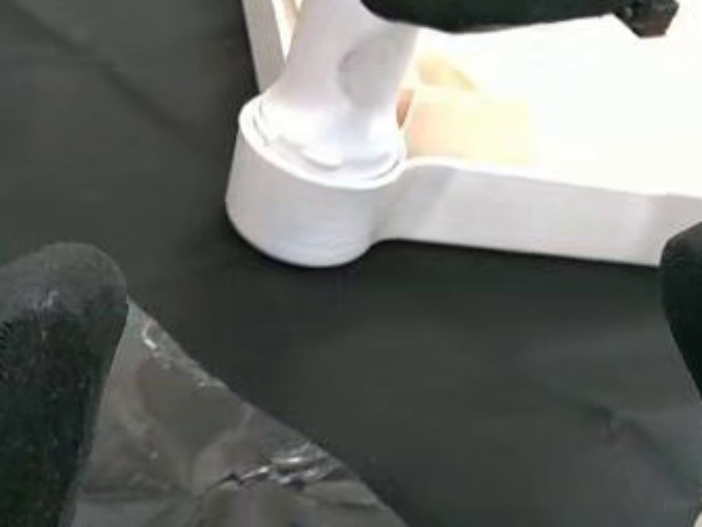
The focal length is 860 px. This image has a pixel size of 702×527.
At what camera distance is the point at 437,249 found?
0.286 metres

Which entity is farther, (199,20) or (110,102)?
(199,20)

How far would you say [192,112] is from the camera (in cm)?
30.2

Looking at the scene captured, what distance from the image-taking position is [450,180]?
0.259m

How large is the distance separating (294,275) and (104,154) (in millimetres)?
75

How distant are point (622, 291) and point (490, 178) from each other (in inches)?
2.91

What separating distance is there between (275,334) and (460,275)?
74 millimetres

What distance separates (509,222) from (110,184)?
4.97 inches

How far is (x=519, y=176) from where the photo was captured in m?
0.262

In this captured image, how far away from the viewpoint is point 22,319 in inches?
3.02

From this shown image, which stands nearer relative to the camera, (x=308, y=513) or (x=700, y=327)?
(x=700, y=327)

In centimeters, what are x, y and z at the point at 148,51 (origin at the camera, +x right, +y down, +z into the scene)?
(-8.0, -8.3, 32.7)

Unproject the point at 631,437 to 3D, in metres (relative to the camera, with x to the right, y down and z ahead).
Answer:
(0.078, 0.048, 0.246)

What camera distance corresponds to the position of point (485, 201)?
0.878ft

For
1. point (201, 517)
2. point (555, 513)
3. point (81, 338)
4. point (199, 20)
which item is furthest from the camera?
point (199, 20)

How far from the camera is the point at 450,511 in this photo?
0.205m

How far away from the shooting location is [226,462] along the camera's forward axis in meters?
0.192

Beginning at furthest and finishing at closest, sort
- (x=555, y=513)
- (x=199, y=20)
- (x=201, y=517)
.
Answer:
(x=199, y=20) > (x=555, y=513) > (x=201, y=517)

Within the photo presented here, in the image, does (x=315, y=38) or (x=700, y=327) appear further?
(x=315, y=38)

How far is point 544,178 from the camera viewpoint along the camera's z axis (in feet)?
0.867

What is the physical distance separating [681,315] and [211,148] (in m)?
0.214

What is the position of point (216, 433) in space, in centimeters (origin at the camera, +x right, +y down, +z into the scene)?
(-3.1, 3.8, 19.7)

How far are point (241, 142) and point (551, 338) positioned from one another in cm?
11.2
